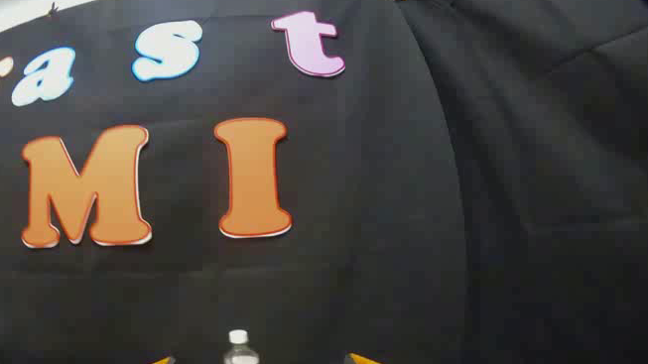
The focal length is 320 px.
Q1. Could you check which is nearer to the camera, the surface at x=283, y=334 or the surface at x=249, y=73? Use a full sentence.
A1. Measured from the camera, the closer of the surface at x=283, y=334 and the surface at x=249, y=73 is the surface at x=283, y=334.

Q2. Which sits in front relative to the camera, the surface at x=158, y=215 or the surface at x=468, y=197? Use a full sentence.
A2. Weighing the surface at x=158, y=215 against the surface at x=468, y=197 for camera distance, the nearer is the surface at x=158, y=215.

Q3. Camera-to-surface at x=512, y=310 range? Tell me briefly.
A3. The scene depth at the surface at x=512, y=310 is 58.3 centimeters.

Q4. Camera distance of the surface at x=417, y=269? Use a full sentence.
A4. The surface at x=417, y=269 has a depth from the camera of 70.1 centimeters.

